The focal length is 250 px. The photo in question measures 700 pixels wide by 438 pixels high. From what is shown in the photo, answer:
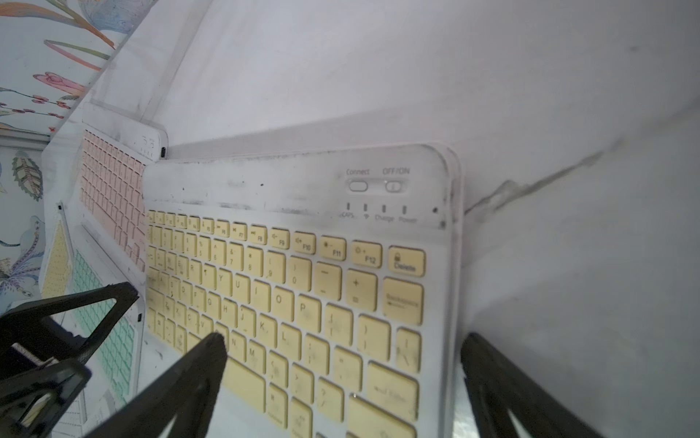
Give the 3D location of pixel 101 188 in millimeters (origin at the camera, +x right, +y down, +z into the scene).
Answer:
(-305, -26, 309)

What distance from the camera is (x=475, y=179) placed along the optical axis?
95 millimetres

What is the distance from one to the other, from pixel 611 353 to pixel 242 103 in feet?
0.678

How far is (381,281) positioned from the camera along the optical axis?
0.097 metres

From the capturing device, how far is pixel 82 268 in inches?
14.19

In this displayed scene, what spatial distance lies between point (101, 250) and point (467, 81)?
0.428m

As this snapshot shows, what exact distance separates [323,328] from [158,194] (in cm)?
17.4

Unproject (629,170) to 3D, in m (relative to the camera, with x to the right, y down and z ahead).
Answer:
(0.088, -0.011, 0.074)

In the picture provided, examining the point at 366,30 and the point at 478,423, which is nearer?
the point at 478,423

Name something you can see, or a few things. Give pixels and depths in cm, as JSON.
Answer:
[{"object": "keys", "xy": [303, 284], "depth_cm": 11.8}]

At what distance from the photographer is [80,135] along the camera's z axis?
371mm

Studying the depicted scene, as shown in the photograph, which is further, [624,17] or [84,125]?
[84,125]

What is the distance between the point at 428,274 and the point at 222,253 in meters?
0.123

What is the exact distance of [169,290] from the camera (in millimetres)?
191

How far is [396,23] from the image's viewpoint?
0.110 meters

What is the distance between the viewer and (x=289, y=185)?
0.122 meters

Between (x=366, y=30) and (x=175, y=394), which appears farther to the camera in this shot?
(x=366, y=30)

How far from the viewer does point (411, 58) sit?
4.22 inches
